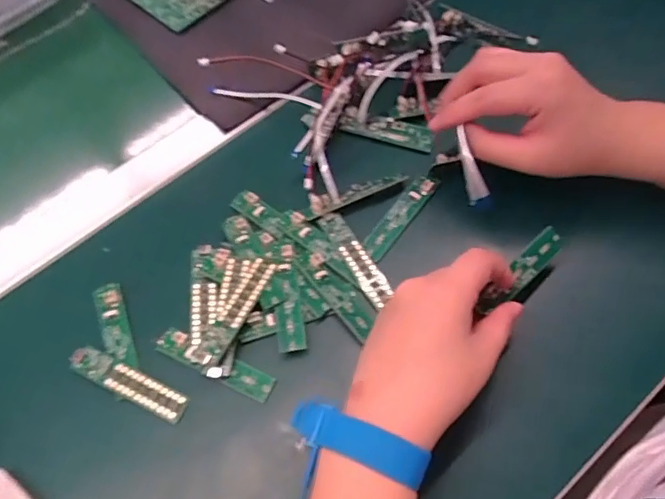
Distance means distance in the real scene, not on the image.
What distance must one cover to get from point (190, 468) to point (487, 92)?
29.8 cm

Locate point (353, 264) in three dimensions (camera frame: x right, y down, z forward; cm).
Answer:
(1.5, 1.1, 37.8)

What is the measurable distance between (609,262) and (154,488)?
0.333 m

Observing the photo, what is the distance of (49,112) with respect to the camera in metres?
0.587

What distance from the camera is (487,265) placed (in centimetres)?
29.9

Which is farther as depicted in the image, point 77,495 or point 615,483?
point 615,483

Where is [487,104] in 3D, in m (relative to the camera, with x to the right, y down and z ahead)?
(0.097, -0.091, 0.337)

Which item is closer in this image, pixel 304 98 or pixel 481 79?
pixel 481 79

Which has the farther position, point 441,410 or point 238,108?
point 238,108

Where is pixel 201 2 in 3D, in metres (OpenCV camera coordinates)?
(-0.125, -0.237, 0.514)

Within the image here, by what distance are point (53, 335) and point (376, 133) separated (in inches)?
11.37

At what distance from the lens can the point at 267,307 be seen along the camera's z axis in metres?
0.361

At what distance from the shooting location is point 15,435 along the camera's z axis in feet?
1.149

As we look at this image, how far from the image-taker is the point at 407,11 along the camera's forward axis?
1.561ft

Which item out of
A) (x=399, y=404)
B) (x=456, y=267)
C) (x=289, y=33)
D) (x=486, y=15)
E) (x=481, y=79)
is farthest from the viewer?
(x=486, y=15)

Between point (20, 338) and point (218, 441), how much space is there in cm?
17.2

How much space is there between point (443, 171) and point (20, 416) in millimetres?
340

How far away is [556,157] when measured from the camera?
0.344 meters

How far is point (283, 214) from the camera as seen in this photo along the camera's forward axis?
1.322ft

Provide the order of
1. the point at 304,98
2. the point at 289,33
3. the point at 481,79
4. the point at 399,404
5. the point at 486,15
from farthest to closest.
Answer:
the point at 486,15 > the point at 289,33 > the point at 304,98 > the point at 481,79 > the point at 399,404

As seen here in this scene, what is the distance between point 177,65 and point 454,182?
26.3 cm

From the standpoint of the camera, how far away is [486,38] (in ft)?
1.516

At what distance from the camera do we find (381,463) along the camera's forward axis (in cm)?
25.9
